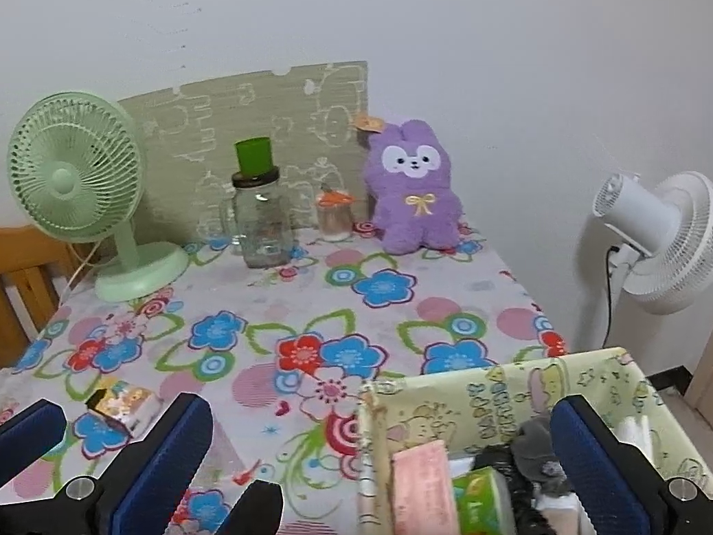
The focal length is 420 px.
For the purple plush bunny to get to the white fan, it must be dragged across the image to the right.
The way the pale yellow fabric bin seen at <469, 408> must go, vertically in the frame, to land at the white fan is up.
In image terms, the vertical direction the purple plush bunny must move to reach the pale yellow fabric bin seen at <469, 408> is down.
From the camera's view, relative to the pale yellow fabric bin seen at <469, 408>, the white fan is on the right.
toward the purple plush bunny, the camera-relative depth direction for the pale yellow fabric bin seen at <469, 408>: farther
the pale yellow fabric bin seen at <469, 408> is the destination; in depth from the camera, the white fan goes closer
